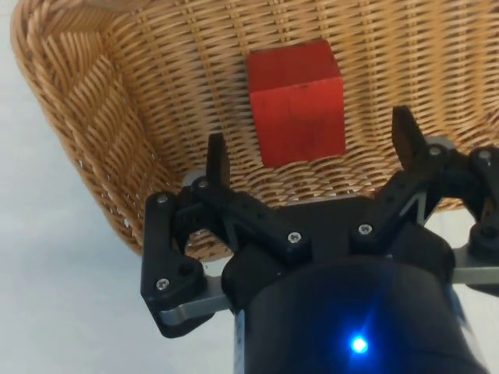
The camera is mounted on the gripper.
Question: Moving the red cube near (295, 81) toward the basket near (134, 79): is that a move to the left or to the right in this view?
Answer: left

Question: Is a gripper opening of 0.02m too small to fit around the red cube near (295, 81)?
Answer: yes

